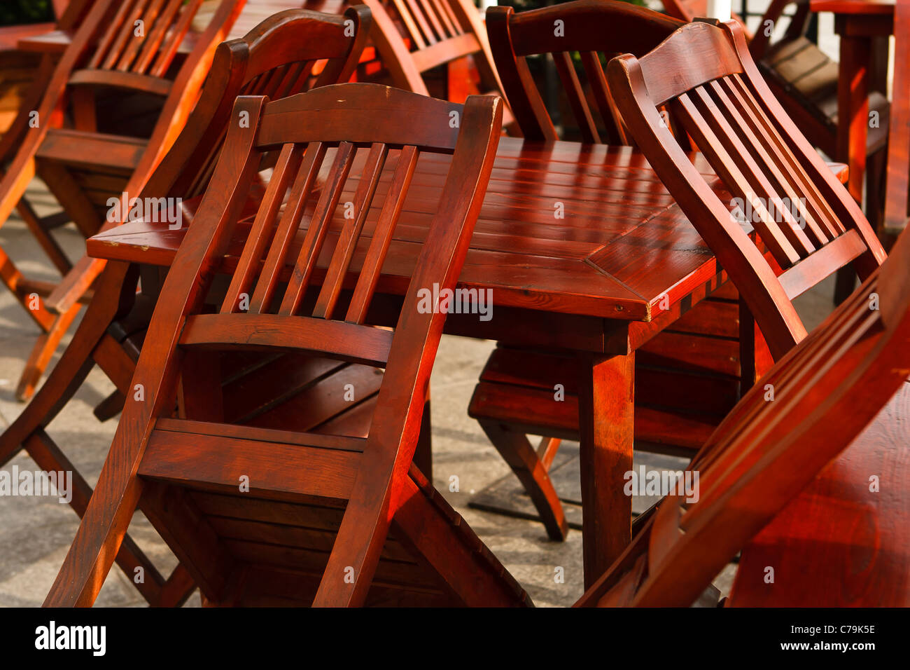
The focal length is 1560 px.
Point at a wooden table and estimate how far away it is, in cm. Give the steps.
Position in the image: (546, 279)
Opposite edges: (109, 230), (666, 324)
Apparent size = sqrt((666 - 109)^2 + (324 - 230)^2) = 565 px
Physical size: about 87.4 cm
Distance = focal length * physical size / apparent size = 1560 * 87.4 / 565 = 241.3 cm
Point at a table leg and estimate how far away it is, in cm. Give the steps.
Position in the image: (605, 457)
Opposite edges: (592, 584), (609, 355)
Apparent size = sqrt((609 - 592)^2 + (584 - 355)^2) = 230 px
Physical size: about 34.6 cm
Distance = focal length * physical size / apparent size = 1560 * 34.6 / 230 = 234.7 cm
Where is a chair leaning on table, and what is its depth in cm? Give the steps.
Position in the image: (322, 328)
Opposite edges: (253, 602), (373, 84)
Apparent size = sqrt((373 - 253)^2 + (602 - 84)^2) = 532 px
Physical size: about 77.6 cm
Distance = focal length * physical size / apparent size = 1560 * 77.6 / 532 = 227.5 cm
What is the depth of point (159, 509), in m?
2.315
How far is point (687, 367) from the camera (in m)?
2.919
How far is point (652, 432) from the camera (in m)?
2.789
